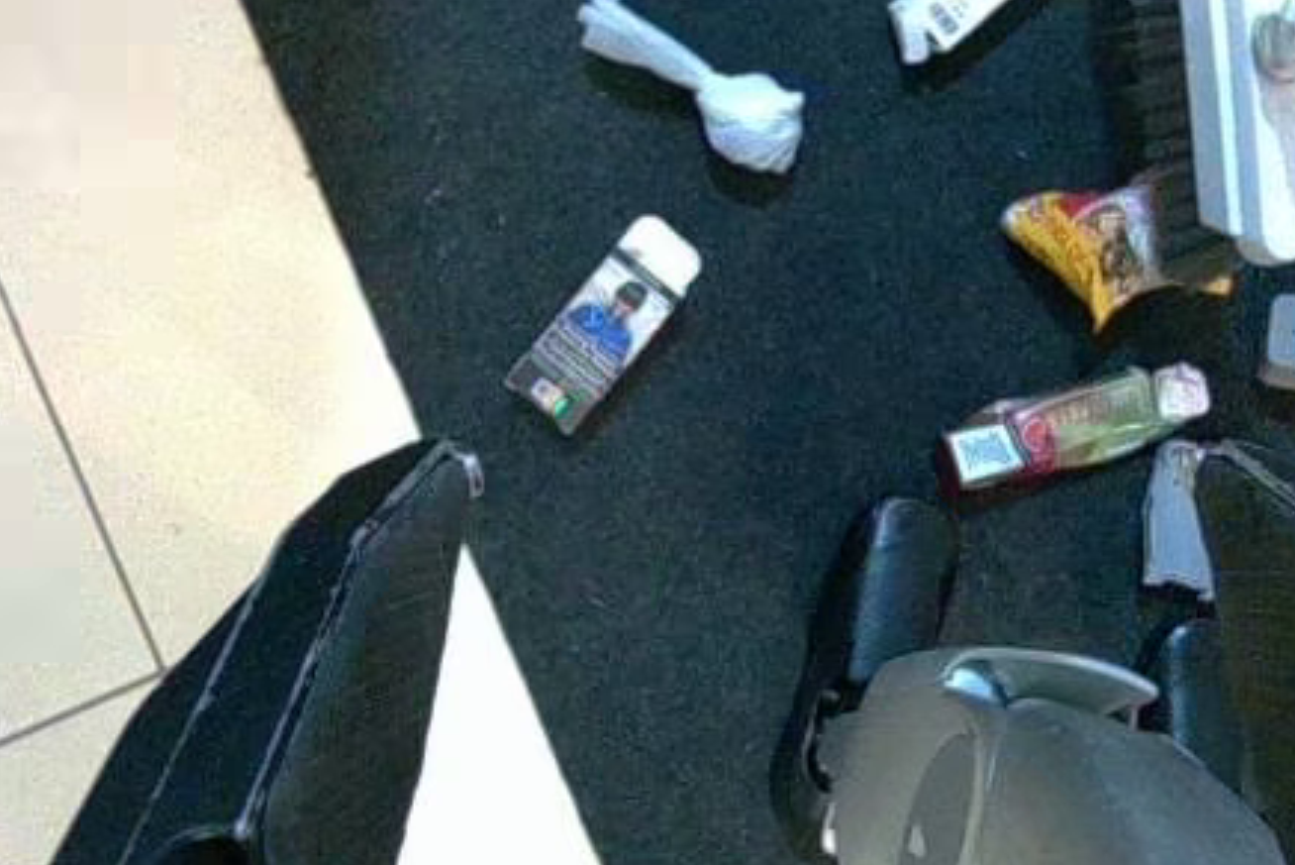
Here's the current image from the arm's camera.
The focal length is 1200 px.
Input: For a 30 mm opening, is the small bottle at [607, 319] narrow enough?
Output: No
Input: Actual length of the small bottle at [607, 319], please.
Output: 125 mm
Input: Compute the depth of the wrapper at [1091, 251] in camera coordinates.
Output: 660 mm
